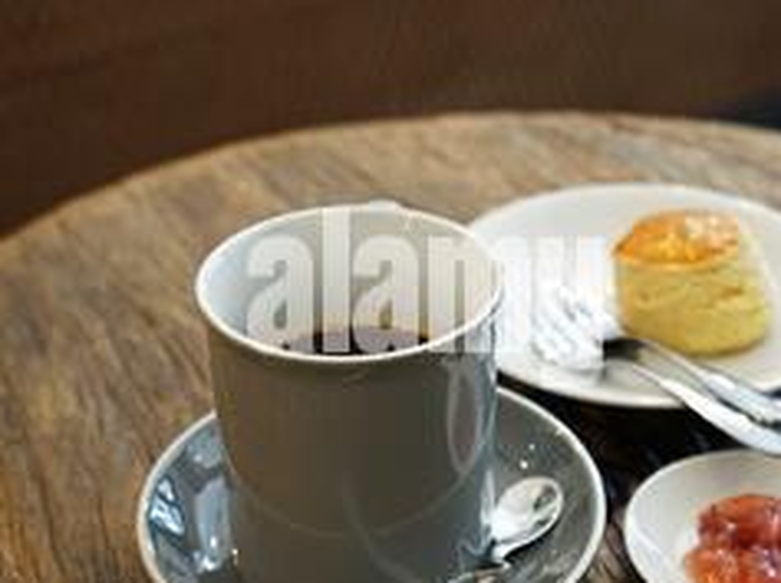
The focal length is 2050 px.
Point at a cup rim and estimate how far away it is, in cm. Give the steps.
Pixel: (350, 357)
Endpoints: (196, 294), (505, 284)
Size in pixels = √((505 - 196)² + (294 - 284)²) = 309 px
Actual size ≈ 9.3 cm
Depth = focal length · actual size / size in pixels = 2050 · 9.3 / 309 = 61.7 cm
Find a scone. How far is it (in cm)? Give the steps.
Pixel: (693, 281)
Endpoints: (621, 242), (769, 327)
Size in pixels = √((769 - 621)² + (327 - 242)²) = 171 px
Actual size ≈ 6.3 cm
Depth = focal length · actual size / size in pixels = 2050 · 6.3 / 171 = 75.5 cm
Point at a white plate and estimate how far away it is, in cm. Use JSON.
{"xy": [588, 268], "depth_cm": 81.5}
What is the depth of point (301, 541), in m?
0.612
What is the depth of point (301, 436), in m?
0.597
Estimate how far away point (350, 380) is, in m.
0.584
